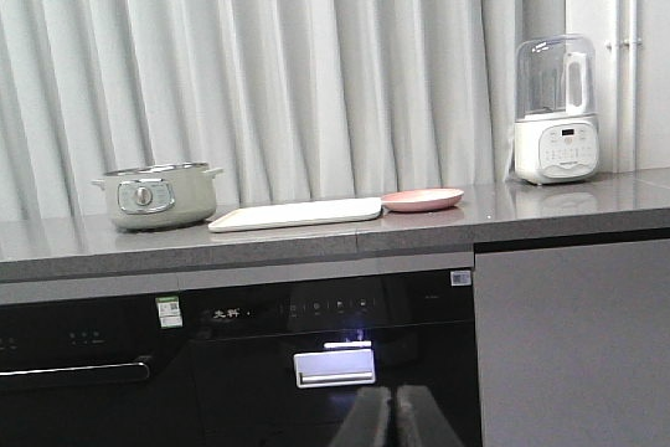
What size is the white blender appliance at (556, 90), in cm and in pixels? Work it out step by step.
True size ≈ 35.7 cm
Edges: (556, 36), (556, 181)
Size in pixels = 181 - 36 = 145 px
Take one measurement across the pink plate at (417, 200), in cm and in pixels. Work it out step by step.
True size ≈ 17.3 cm
Edges: (382, 203), (460, 197)
Size in pixels = sqrt((460 - 382)^2 + (203 - 197)^2) = 78 px
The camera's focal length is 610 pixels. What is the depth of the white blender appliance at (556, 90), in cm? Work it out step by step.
Depth = focal length * true size / size in pixels = 610 * 35.7 / 145 = 150.2 cm
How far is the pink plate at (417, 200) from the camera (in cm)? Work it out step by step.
Depth = focal length * true size / size in pixels = 610 * 17.3 / 78 = 135.3 cm
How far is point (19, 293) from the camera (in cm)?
123.6
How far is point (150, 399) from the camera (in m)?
1.293
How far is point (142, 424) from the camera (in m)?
1.309
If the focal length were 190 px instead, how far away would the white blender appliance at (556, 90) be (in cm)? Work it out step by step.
Depth = focal length * true size / size in pixels = 190 * 35.7 / 145 = 46.8 cm
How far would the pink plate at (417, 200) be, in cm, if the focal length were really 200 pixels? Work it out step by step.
Depth = focal length * true size / size in pixels = 200 * 17.3 / 78 = 44.4 cm
